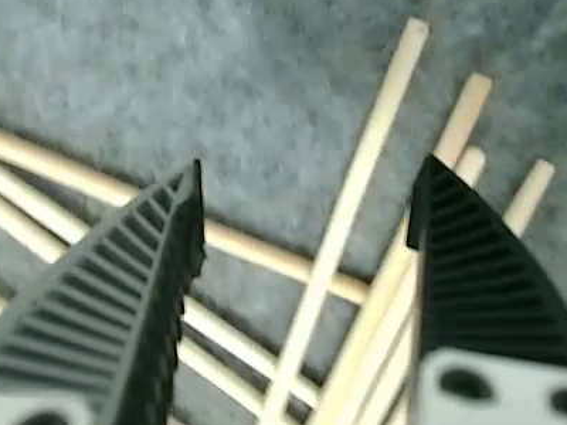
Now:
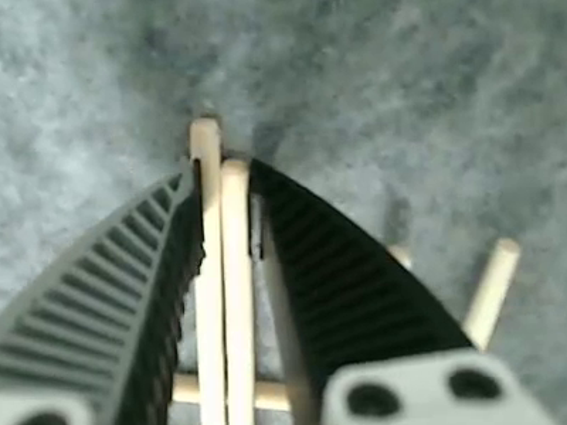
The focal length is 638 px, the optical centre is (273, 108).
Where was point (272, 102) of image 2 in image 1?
[391, 10]
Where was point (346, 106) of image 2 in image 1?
[443, 26]
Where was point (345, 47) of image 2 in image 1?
out of view
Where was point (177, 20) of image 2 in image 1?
out of view
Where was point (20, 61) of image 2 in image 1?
out of view
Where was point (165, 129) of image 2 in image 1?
[309, 12]
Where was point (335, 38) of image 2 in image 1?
out of view
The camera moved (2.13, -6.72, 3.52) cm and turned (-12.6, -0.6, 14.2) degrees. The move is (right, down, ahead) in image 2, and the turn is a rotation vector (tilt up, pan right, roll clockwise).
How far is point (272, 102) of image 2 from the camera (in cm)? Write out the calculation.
Same point in image 1: (391, 10)
Lens distortion: small
Without the rotation = (391, 10) rotated by (12.6, 0.6, -14.2) degrees = (358, -170)
Parallax in y = -170 - 102 = -272 px
Pixels from centre = -170 - 108 = -278 px
Depth = (focal length * move down - pixels from centre * move ahead) / parallax = (638 * (-6.72) - (-278) * 3.52) / (-272) = (-4287.36 - (-978.56)) / (-272) = -3308.8 / (-272) = 12.2 cm
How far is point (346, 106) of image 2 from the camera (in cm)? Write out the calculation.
Same point in image 1: (443, 26)
Lens distortion: small
Without the rotation = (443, 26) rotated by (12.6, 0.6, -14.2) degrees = (416, -166)
Parallax in y = -166 - 106 = -272 px
Pixels from centre = -166 - 108 = -274 px
Depth = (focal length * move down - pixels from centre * move ahead) / parallax = (638 * (-6.72) - (-274) * 3.52) / (-272) = (-4287.36 - (-964.48)) / (-272) = -3322.88 / (-272) = 12.2 cm
